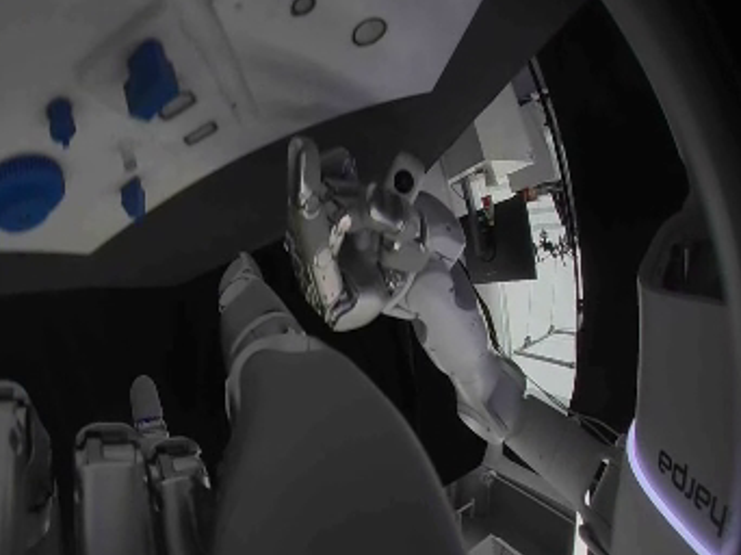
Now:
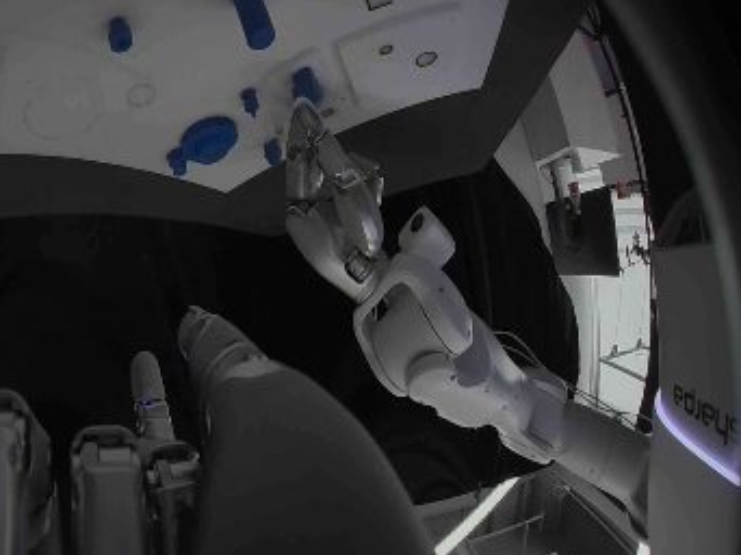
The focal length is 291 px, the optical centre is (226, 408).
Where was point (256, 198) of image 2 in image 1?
[134, 254]
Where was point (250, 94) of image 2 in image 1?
[60, 108]
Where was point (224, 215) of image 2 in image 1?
[98, 278]
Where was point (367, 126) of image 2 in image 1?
[270, 150]
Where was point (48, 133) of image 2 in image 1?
out of view
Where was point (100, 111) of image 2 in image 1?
out of view
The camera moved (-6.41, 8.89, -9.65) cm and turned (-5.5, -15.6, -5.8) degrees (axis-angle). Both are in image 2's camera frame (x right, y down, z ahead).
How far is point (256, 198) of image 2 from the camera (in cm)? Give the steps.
In image 1: (134, 254)
Lens distortion: too large to triangulate
Depth by eye ≈ 50.2 cm
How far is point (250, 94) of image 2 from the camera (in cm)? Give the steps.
In image 1: (60, 108)
Lens distortion: too large to triangulate
Depth by eye ≈ 20.2 cm
